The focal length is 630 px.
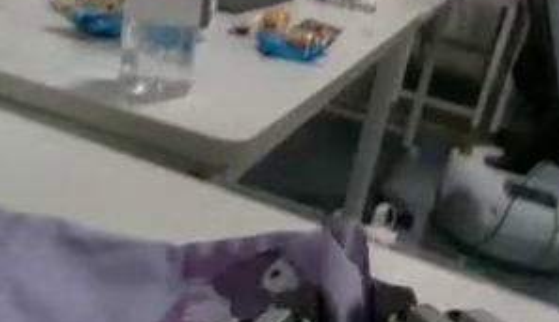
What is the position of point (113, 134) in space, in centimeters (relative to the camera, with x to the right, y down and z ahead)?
(-14.6, -2.2, 58.3)

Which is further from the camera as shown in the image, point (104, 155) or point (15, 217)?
point (104, 155)

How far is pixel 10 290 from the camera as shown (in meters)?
0.279

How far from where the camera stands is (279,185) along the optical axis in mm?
2290

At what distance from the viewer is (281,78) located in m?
0.763

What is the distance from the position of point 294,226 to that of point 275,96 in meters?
0.289

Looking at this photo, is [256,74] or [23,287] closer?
[23,287]

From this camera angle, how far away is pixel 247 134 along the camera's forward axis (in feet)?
1.861

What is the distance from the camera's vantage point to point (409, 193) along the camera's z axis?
8.205 ft

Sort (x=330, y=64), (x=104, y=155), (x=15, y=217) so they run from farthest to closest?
(x=330, y=64), (x=104, y=155), (x=15, y=217)

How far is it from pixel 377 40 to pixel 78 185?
2.594 ft

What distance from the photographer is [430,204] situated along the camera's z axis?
2429mm

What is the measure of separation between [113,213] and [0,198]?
0.216 ft

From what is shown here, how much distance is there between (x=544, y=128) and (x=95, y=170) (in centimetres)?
195.3

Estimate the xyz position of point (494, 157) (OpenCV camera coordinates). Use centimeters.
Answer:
(79.0, -1.5, 222.5)

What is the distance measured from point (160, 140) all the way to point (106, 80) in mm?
113

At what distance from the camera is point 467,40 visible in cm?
452.7

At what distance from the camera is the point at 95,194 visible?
42.4 centimetres

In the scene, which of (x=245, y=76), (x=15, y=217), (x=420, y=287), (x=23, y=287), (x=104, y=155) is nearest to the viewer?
(x=23, y=287)

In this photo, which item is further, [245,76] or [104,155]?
[245,76]

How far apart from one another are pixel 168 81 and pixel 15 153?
0.610 ft

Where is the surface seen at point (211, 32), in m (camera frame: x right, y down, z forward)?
(-0.091, -0.177, 0.905)

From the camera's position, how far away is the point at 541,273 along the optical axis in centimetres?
206.7
